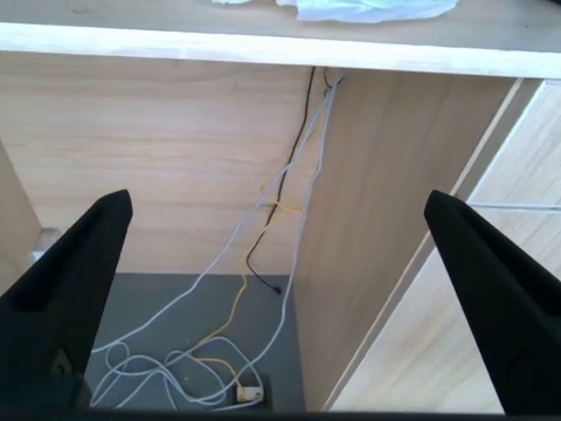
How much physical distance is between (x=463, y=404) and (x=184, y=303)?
30.34 inches

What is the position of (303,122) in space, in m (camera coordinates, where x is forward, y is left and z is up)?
(0.877, -0.049, 0.197)

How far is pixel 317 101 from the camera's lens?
0.830 meters

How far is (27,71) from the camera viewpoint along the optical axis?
74.8cm

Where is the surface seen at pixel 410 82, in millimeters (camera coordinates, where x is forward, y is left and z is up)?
(505, -164, 162)

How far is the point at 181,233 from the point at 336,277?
527mm

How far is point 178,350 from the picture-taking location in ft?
3.538

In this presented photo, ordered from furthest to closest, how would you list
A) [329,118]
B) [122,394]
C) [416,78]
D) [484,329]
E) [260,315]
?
[260,315] → [122,394] → [329,118] → [416,78] → [484,329]

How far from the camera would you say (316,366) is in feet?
3.065

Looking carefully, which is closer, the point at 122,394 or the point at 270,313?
the point at 122,394

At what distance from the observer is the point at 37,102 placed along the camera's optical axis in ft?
2.610

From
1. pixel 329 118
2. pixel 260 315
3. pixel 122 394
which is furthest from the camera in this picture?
pixel 260 315

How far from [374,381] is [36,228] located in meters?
0.931

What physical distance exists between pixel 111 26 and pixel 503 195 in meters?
0.373

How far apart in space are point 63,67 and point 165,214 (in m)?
0.449

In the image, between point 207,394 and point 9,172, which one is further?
point 207,394

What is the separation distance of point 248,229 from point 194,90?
445mm

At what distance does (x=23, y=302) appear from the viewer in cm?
7.8

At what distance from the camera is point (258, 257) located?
1.210 m

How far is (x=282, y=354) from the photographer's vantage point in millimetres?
1109

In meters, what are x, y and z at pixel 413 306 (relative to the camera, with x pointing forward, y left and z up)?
(0.531, -0.178, -0.131)

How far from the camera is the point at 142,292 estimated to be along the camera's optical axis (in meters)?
1.170

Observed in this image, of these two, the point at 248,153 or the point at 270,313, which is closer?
the point at 248,153
